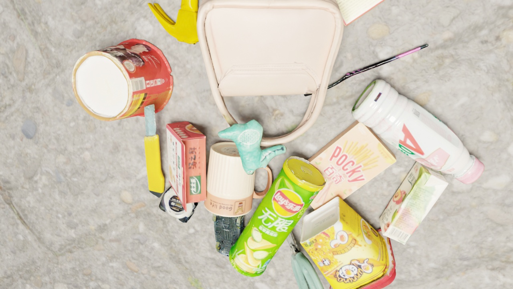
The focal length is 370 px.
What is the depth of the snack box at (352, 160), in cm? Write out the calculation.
Edge pixels: (310, 206), (385, 145)
True span ≈ 15.7 cm
Span in the image = √((385 - 310)² + (206 - 145)²) = 97 px
Depth = focal length · true span / span in the image = 370 · 15.7 / 97 = 59.9 cm
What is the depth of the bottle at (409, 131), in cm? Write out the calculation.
Edge pixels: (360, 93), (479, 176)
True span ≈ 20.9 cm
Span in the image = √((479 - 360)² + (176 - 93)²) = 145 px
Depth = focal length · true span / span in the image = 370 · 20.9 / 145 = 53.3 cm
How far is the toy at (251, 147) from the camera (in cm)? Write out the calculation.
Edge pixels: (233, 124), (265, 167)
True span ≈ 8.2 cm
Span in the image = √((265 - 233)² + (167 - 124)²) = 54 px
Depth = focal length · true span / span in the image = 370 · 8.2 / 54 = 56.2 cm
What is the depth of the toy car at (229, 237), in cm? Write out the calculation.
Edge pixels: (227, 217), (227, 256)
True span ≈ 7.3 cm
Span in the image = 256 - 217 = 39 px
Depth = focal length · true span / span in the image = 370 · 7.3 / 39 = 69.3 cm
